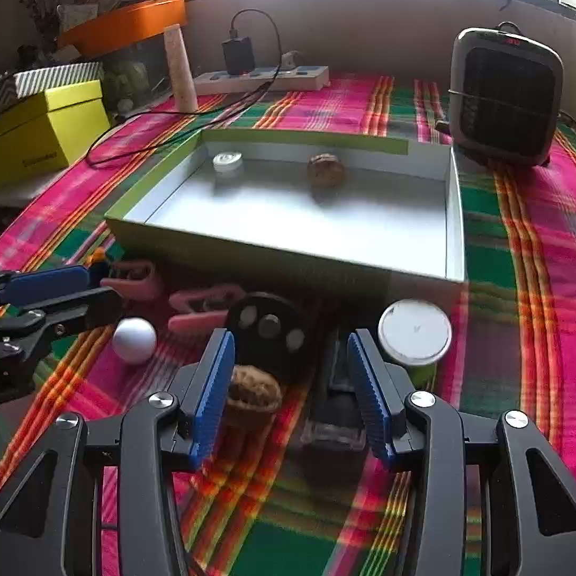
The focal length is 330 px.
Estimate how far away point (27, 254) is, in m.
0.26
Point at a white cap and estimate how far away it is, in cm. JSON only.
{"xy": [415, 331], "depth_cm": 13.2}
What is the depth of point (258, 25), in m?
0.55
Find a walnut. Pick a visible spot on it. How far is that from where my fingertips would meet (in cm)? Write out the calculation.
Where the fingertips would meet: at (290, 345), depth: about 12.9 cm
Walnut: at (326, 171), depth: about 24.9 cm
Forward = object depth - fingertip depth = 24.9 - 12.9 = 12.0 cm
Right of the fingertips: about 3.0 cm
Down from the fingertips: about -10.2 cm
Distance = sqrt(forward^2 + right^2 + down^2) = sqrt(12.0^2 + 3.0^2 + (-10.2)^2) = 16.0 cm
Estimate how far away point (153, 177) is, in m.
0.26
